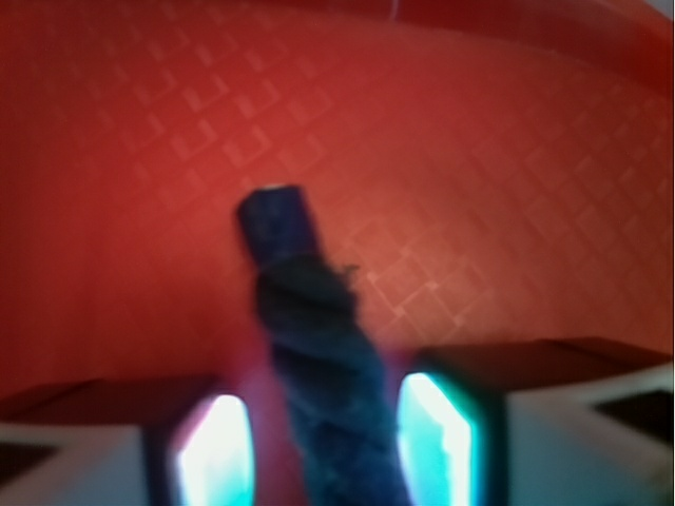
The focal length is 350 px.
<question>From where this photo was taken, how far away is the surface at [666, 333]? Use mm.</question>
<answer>Around 73 millimeters.</answer>
